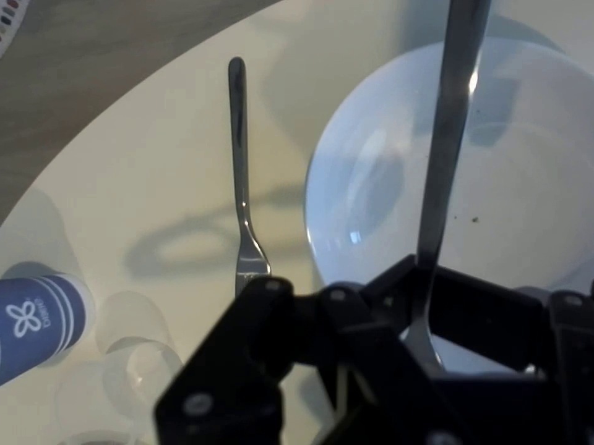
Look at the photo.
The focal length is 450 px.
From the viewpoint, point [251, 198] is farther than point [561, 39] by approximately 7.8 centimeters.
Along the camera's viewing axis, point [436, 28] is 28.2 centimeters out.
Checking point [228, 359] against point [172, 33], the farther from the camera turns out to be point [172, 33].
Point [365, 248] appears at a camera distance of 28.2 centimeters.
Point [251, 198] and point [561, 39] sit about 22.3 centimeters from each other.
Measured from the camera, point [536, 96] is 24.4 centimeters away.
